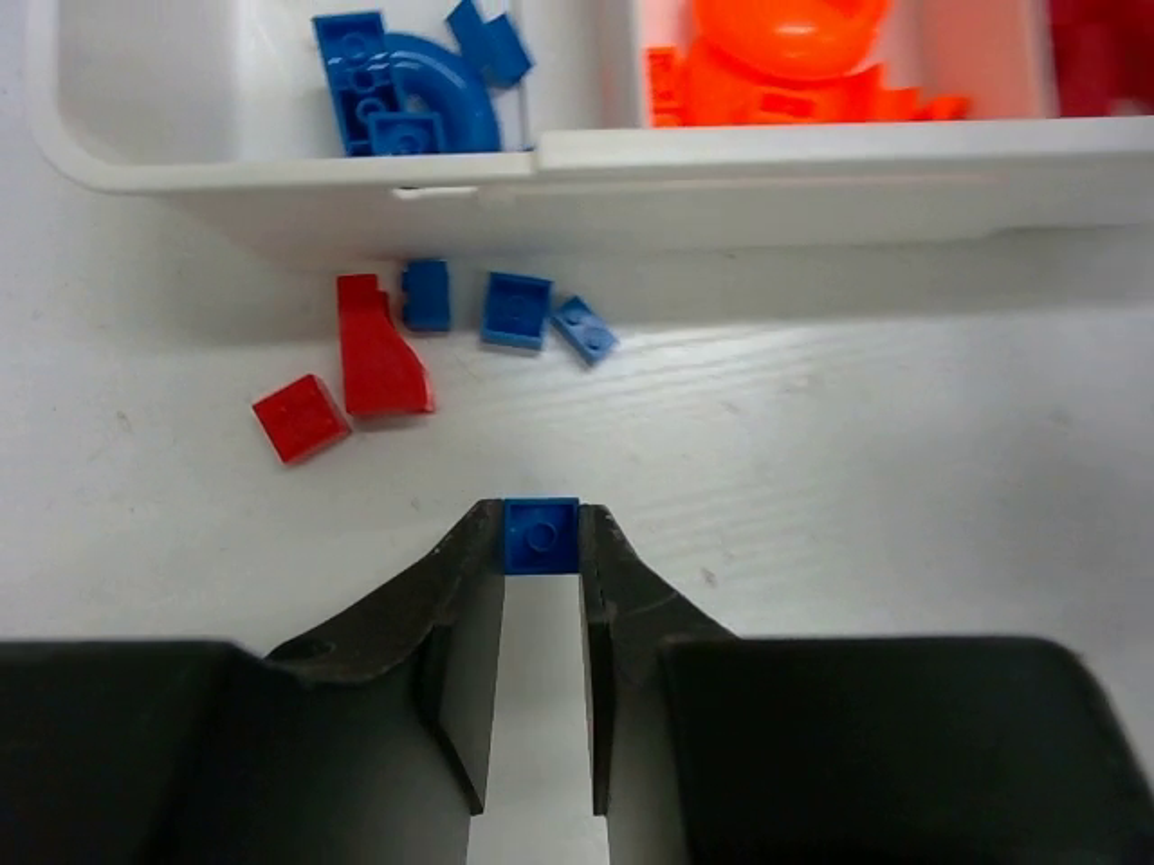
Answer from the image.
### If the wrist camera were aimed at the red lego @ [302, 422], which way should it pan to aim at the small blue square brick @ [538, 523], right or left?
right

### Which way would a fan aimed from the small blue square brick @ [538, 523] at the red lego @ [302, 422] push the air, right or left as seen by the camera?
left

